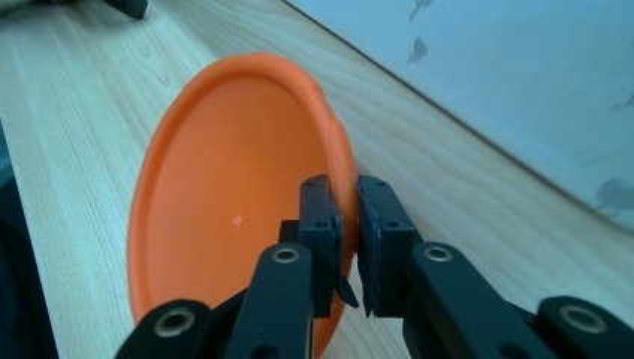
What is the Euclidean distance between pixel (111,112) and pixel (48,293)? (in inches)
Close to 5.5 in.
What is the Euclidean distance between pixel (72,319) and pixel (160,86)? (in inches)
Close to 7.0 in.
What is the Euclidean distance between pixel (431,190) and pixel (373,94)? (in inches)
Close to 3.4 in.
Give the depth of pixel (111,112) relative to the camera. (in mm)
Maybe 256 mm.
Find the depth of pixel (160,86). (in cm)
The depth is 26.6 cm.
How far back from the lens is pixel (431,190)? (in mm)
Roughly 190 mm.
